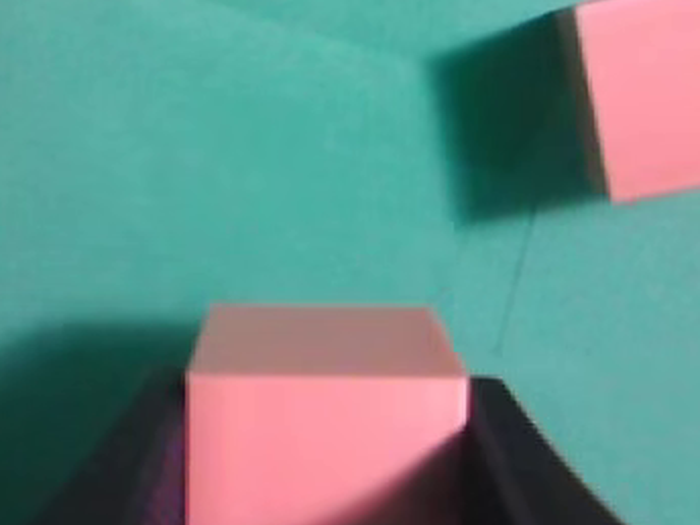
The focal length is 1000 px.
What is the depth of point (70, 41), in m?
0.186
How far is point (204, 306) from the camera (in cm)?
18.8
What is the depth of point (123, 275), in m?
0.190
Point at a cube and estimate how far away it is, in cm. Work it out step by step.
Pixel: (326, 412)
Opposite edges: (189, 475), (457, 478)
Size in pixels = sqrt((457 - 189)^2 + (478 - 475)^2) = 268 px
Physical size: about 2.8 cm
Distance = focal length * physical size / size in pixels = 1000 * 2.8 / 268 = 10.4 cm
